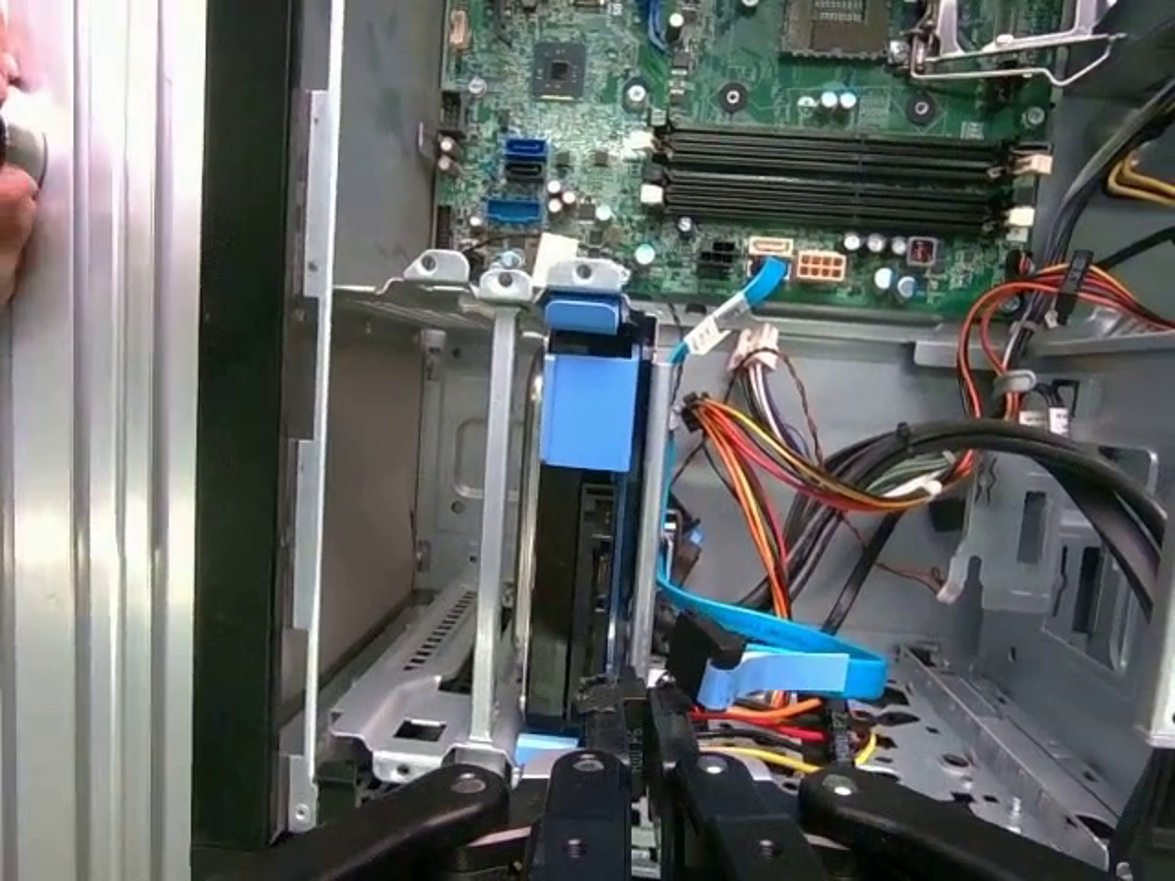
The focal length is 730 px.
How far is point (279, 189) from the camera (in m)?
0.154
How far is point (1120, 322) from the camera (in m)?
0.259
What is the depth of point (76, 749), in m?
0.363
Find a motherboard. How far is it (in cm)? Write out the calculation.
Location: (694, 138)
Edge pixels: (436, 138), (1048, 165)
Apparent size = √((1048 - 436)² + (165 - 138)²) = 613 px
True size ≈ 24.1 cm
Distance = focal length × true size / apparent size = 730 × 24.1 / 613 = 28.7 cm
